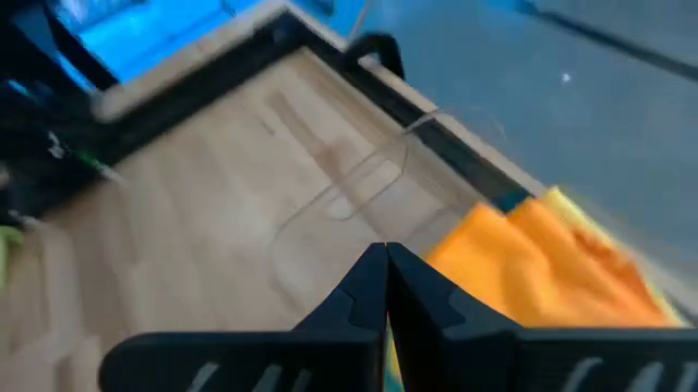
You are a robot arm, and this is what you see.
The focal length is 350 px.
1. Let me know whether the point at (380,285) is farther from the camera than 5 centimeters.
Yes
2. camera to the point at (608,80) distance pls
123.9 centimeters
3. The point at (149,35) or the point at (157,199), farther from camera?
The point at (149,35)
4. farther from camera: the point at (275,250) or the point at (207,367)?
The point at (275,250)
